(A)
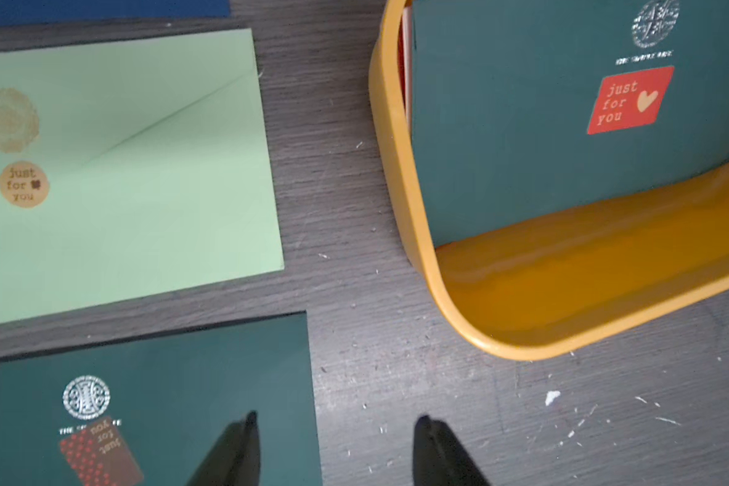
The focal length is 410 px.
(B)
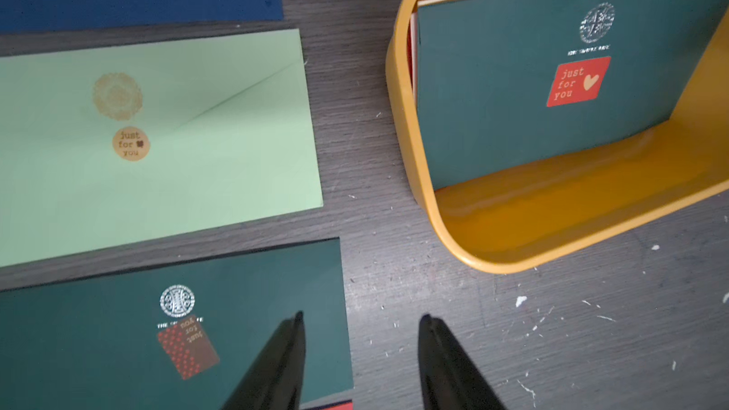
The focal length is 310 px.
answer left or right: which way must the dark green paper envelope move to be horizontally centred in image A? left
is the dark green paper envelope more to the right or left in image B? right
